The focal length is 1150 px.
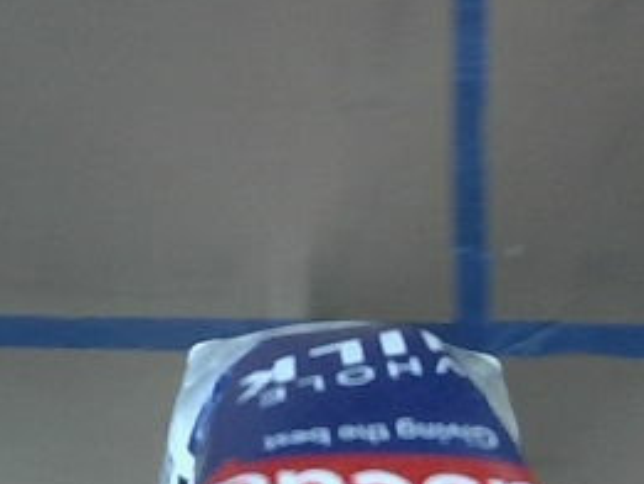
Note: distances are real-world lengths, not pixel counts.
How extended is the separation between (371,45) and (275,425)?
223 mm

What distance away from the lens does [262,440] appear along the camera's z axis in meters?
0.133

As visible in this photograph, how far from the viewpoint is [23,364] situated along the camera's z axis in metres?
0.341

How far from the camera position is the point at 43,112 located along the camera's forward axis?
0.342m

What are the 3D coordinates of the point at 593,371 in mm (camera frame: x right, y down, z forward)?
(80, 38, 343)

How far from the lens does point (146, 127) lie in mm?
342

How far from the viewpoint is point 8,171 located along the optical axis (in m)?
0.342

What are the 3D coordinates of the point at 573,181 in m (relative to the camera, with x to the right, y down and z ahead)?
(0.073, -0.017, 0.344)

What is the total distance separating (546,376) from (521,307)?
0.022 m

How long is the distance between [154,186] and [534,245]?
0.372ft

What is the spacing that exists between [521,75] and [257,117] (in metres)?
0.078

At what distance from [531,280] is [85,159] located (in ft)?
0.449

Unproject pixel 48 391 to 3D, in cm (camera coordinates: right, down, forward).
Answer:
(-8.3, 4.5, 34.1)

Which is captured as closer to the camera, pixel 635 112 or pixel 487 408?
pixel 487 408

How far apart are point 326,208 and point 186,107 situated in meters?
0.051

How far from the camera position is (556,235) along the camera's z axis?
343mm

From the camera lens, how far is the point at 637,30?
345 mm

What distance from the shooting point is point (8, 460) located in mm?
340

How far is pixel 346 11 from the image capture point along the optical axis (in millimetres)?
344

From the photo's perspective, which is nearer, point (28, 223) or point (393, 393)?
point (393, 393)
